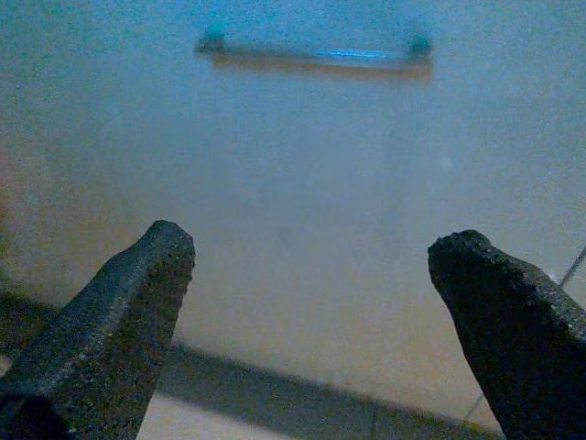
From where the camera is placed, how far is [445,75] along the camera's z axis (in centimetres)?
28.9

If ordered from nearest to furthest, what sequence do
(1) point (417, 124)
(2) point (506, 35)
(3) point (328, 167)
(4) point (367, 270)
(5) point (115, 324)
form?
(5) point (115, 324) < (2) point (506, 35) < (1) point (417, 124) < (3) point (328, 167) < (4) point (367, 270)

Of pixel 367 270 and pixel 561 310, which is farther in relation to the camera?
pixel 367 270

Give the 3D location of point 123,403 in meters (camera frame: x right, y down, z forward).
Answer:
(-0.030, 0.033, 0.064)

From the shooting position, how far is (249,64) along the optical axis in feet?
1.081

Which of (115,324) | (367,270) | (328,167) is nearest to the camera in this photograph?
(115,324)

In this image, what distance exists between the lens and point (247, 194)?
1.434ft

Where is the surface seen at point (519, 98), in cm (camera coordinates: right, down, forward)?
(17.9, -9.6, 28.4)

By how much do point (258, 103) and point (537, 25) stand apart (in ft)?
0.751

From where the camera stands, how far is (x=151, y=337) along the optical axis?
0.074m

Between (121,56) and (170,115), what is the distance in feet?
0.241

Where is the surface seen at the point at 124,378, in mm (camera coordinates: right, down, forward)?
(-30, 28, 64)

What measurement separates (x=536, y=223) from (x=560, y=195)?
0.035 meters

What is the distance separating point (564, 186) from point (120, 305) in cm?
37.5

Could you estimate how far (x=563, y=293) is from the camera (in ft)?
0.223

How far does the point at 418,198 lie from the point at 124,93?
33.7 cm

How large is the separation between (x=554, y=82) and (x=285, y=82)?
0.700 ft

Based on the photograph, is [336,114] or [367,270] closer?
[336,114]

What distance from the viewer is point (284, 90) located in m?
0.336

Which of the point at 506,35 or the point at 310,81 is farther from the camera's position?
the point at 310,81

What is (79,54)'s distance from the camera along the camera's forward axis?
1.256 ft

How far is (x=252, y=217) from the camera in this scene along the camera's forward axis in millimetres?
459

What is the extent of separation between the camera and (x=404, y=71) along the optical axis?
295 mm
